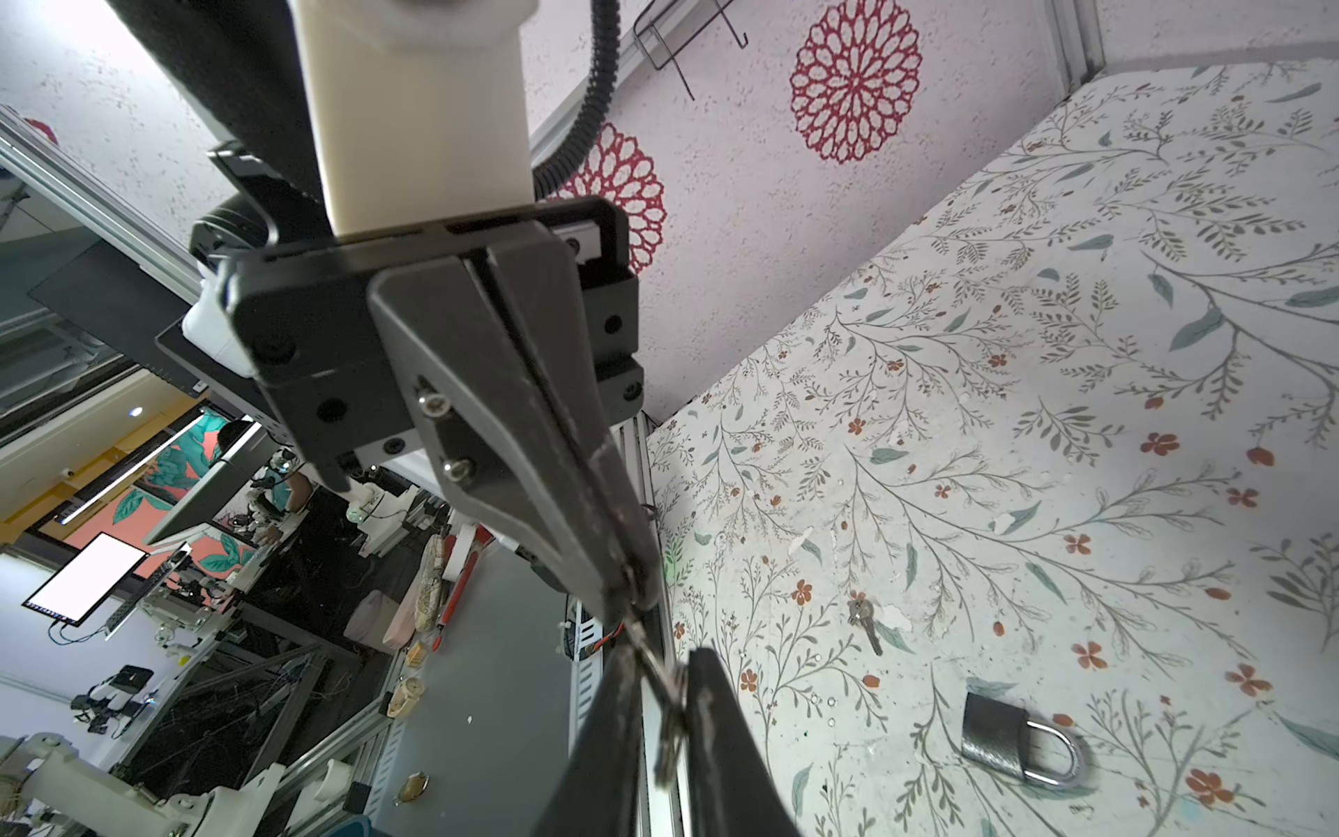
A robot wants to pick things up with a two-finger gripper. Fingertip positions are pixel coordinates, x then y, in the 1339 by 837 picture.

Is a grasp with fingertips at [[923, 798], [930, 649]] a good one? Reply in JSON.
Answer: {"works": false, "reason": "misses"}

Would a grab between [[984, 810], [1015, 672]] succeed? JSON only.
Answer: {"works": true}

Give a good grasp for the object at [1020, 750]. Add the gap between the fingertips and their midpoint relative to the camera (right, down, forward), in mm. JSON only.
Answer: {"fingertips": [[1016, 808], [1025, 691]], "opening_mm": 54, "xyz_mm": [188, 168, 247]}

